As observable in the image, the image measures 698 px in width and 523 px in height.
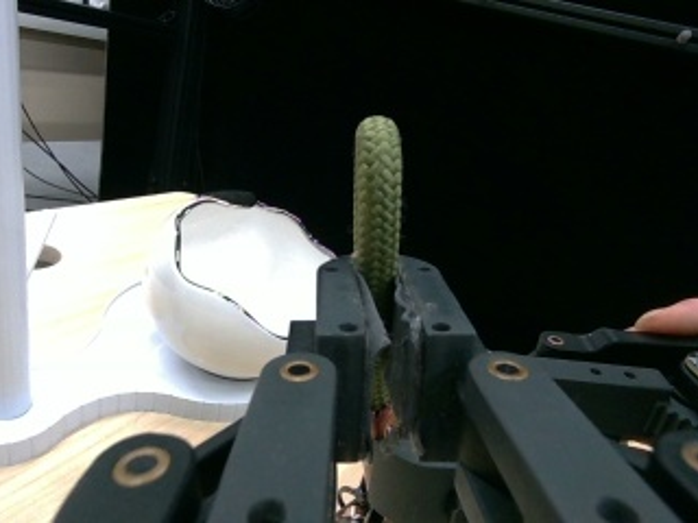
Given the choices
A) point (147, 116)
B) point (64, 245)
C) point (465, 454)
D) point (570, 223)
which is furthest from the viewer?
point (147, 116)

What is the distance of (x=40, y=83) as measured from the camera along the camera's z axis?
1.445 meters

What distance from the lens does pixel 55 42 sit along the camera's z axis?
142.6 cm

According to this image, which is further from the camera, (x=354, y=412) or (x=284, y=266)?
(x=284, y=266)

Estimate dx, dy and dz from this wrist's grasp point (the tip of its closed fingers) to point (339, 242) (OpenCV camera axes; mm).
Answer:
(-32, -54, 1091)

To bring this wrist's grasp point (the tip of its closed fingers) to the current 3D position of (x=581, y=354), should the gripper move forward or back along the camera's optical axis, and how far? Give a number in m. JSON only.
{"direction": "forward", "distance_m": 0.043}

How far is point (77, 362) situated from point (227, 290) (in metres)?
0.109

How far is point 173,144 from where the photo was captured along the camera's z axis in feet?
4.261

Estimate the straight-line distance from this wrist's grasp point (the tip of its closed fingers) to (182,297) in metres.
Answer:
0.182

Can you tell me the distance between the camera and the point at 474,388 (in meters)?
0.072

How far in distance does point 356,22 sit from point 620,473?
1.140 metres

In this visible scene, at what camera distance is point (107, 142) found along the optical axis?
1312 millimetres

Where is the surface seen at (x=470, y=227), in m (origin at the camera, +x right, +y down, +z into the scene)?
(0.262, -0.073, 1.038)

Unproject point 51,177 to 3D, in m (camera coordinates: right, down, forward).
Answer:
(-1.144, -0.323, 1.776)

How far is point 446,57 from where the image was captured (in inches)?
38.41

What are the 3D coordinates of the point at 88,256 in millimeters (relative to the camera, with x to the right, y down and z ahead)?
(-241, -5, 429)

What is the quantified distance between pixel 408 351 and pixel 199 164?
4.626 feet

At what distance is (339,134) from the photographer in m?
1.130

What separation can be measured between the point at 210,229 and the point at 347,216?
2.808 ft

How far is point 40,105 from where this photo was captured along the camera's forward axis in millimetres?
1475

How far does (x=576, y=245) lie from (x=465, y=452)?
978 millimetres

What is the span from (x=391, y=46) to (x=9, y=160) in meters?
0.964

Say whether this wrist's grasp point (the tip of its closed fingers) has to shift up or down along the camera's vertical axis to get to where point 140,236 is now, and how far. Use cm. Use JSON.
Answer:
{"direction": "up", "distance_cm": 3.4}

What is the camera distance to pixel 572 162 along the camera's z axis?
2.999ft

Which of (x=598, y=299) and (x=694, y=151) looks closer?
(x=694, y=151)

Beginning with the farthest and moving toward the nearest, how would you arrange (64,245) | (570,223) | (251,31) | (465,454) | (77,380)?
(251,31), (570,223), (64,245), (77,380), (465,454)
